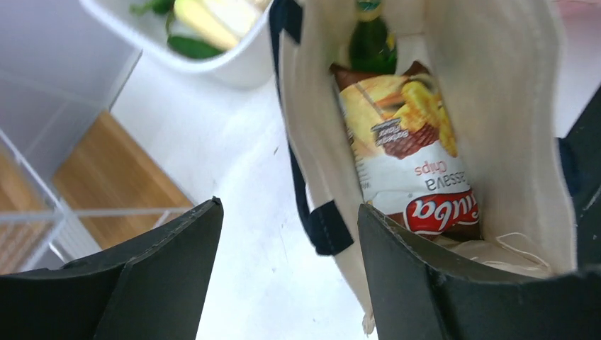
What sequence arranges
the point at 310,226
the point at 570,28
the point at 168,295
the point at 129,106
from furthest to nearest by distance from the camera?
1. the point at 129,106
2. the point at 570,28
3. the point at 310,226
4. the point at 168,295

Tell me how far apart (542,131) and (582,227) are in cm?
29.3

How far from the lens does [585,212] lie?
391mm

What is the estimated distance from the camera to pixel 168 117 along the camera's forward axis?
0.579 m

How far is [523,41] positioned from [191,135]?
0.495 m

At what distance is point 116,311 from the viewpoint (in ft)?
0.220

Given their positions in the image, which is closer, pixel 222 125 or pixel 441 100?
pixel 441 100

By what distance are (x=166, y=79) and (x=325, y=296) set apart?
0.490 meters

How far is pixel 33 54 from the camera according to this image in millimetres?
487

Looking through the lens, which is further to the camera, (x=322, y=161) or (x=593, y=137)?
(x=593, y=137)

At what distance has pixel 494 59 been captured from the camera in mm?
276

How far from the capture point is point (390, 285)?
3.78 inches

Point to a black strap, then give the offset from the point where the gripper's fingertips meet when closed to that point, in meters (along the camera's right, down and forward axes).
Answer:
[322, 227], offset (0.023, 0.024, 0.088)

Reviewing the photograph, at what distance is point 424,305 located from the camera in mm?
69

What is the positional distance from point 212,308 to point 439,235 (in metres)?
0.382

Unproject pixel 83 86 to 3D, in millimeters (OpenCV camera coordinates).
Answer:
(-409, -167, 575)

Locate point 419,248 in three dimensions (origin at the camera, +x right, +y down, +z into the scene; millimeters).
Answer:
(35, 22, 88)

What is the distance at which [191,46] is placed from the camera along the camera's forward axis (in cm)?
52.7
